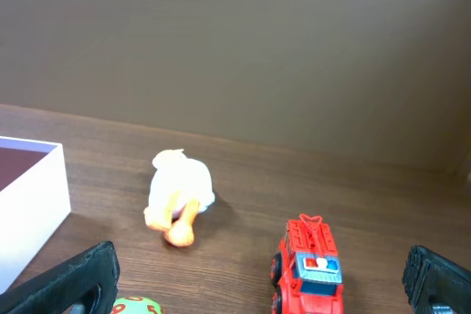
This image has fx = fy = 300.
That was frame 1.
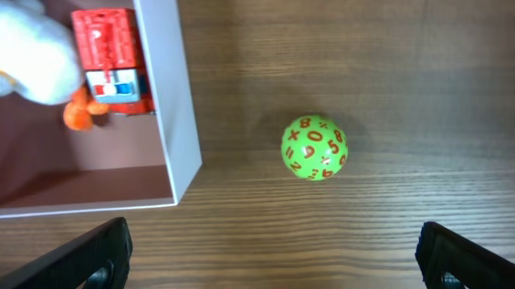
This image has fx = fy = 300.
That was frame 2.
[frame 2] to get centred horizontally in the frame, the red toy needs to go right.
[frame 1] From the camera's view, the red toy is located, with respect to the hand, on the right.
